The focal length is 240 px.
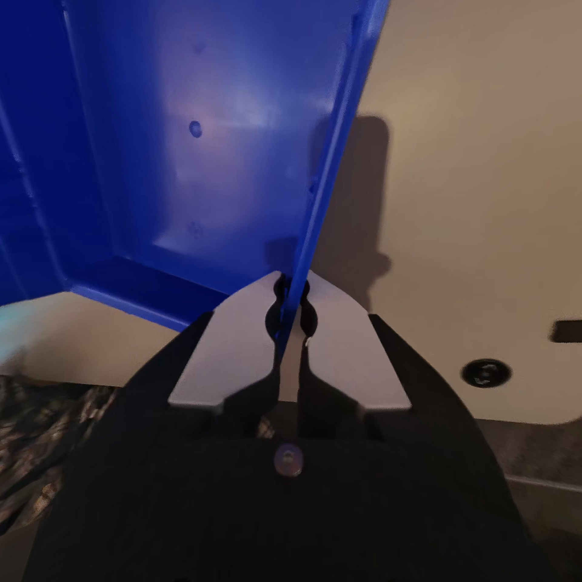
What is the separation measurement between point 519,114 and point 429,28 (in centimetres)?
6.3

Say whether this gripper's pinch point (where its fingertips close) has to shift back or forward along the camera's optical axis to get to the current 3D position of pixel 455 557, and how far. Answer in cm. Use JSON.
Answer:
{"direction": "back", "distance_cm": 10.5}

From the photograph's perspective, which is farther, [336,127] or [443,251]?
[443,251]

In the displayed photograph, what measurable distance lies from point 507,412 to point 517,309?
0.119 meters

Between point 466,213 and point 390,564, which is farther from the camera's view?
point 466,213

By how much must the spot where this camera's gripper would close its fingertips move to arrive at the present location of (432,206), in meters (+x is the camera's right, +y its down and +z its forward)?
(0.092, -0.046, 0.015)

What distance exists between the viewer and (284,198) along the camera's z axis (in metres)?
0.165

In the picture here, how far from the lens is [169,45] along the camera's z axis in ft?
0.472

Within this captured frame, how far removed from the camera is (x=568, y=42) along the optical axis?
0.110 meters

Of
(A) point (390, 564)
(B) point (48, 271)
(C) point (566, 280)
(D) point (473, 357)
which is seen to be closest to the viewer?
(A) point (390, 564)

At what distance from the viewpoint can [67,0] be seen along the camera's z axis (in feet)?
0.492

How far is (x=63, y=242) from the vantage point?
192 millimetres

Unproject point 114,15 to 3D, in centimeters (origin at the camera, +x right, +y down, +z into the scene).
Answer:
(-10.6, -16.5, 14.6)

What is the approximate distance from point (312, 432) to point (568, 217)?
29.0 centimetres

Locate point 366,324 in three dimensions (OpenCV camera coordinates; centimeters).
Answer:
(2.8, 1.2, 9.0)

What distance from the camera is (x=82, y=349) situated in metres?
0.371

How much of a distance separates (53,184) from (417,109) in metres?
0.247

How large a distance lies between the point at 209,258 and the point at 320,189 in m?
0.149

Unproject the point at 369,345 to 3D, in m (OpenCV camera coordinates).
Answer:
(0.026, 0.018, 0.081)

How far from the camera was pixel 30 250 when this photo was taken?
175mm

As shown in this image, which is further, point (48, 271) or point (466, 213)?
point (48, 271)

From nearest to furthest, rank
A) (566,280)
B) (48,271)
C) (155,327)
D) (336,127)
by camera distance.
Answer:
(336,127) < (566,280) < (48,271) < (155,327)

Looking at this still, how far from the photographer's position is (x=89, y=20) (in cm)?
15.1

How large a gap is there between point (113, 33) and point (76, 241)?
144 millimetres

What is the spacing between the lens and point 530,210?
0.481 feet

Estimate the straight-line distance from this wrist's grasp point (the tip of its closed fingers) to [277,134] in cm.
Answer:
8.7

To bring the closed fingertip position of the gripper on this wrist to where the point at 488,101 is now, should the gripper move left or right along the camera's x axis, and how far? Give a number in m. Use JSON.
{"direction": "right", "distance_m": 0.103}
